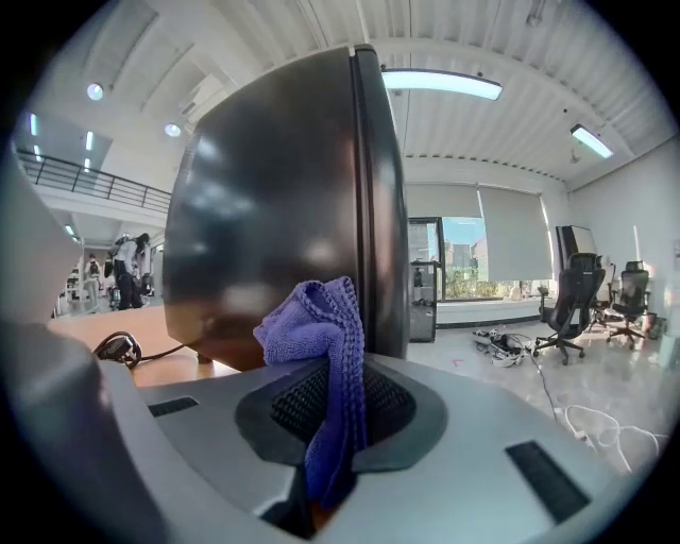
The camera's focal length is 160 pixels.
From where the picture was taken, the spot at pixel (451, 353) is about 1.62 m away.
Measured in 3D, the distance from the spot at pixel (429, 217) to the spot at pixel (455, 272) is 1.12 m.
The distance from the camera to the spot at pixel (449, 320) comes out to 2.40 m.
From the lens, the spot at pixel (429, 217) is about 2.61 m away.
